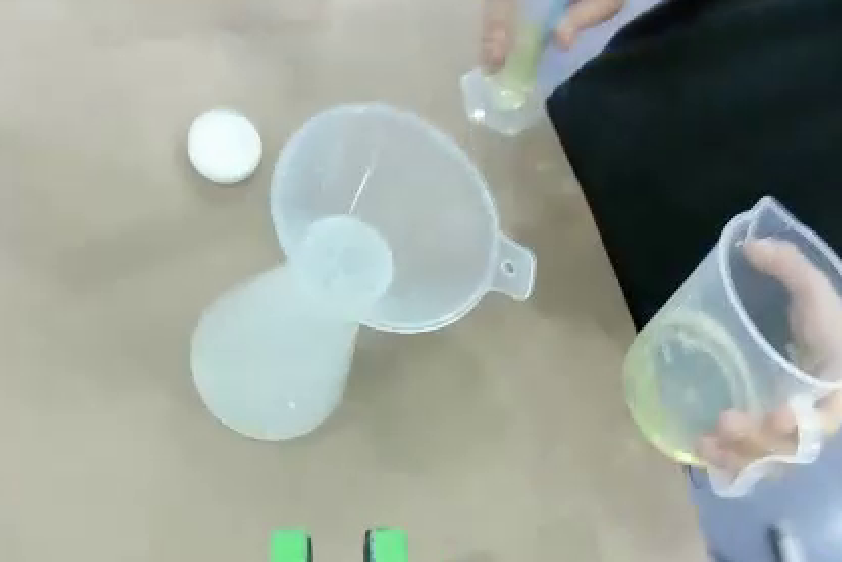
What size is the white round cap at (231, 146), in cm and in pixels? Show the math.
True span ≈ 5.4 cm
Edge pixels: (188, 146), (261, 146)
Span in the image = 261 − 188 = 73 px
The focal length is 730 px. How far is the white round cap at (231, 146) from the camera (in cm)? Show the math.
Depth = focal length × true span ÷ span in the image = 730 × 5.4 ÷ 73 = 54.0 cm
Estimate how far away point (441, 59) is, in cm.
61.4
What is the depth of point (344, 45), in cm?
58.5
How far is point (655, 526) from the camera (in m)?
0.547
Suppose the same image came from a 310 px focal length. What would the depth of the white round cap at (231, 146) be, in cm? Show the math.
Depth = focal length × true span ÷ span in the image = 310 × 5.4 ÷ 73 = 22.9 cm
